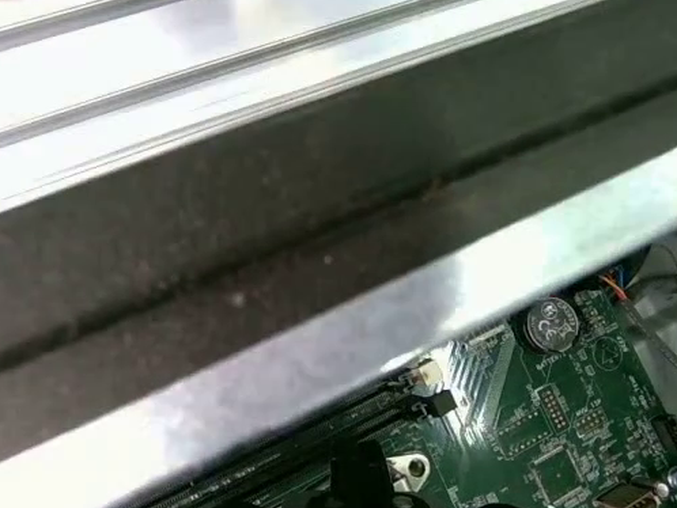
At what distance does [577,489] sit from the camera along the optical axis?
0.190 m

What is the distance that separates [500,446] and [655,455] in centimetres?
6.1

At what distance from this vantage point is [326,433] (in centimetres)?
17.6

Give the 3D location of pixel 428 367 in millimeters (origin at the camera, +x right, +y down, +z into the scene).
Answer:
(28, 36, 171)

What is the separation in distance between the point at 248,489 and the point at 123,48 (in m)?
0.166

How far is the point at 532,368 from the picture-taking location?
19.5cm

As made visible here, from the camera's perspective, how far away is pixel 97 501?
0.100 feet

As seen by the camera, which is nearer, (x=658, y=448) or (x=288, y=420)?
(x=288, y=420)

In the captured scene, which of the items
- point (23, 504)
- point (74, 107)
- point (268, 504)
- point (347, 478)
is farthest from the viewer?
point (74, 107)

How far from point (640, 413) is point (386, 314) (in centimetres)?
20.5

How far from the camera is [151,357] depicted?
32mm

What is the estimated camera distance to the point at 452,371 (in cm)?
18.9

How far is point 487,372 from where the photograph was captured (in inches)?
7.55

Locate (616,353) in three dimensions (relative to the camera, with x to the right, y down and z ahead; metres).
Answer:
(0.104, 0.037, 0.203)

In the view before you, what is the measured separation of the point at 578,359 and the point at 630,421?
0.030 metres

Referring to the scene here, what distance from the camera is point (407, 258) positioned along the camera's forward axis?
37 millimetres

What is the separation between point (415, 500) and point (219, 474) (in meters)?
0.078

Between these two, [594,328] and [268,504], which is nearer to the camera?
[268,504]

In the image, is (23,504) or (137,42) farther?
(137,42)

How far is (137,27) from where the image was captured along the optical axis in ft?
0.671

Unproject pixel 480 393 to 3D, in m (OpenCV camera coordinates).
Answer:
(0.050, 0.049, 0.190)

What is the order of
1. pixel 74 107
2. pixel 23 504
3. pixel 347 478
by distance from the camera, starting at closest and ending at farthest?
1. pixel 23 504
2. pixel 347 478
3. pixel 74 107

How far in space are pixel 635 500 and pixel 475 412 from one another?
0.059 meters
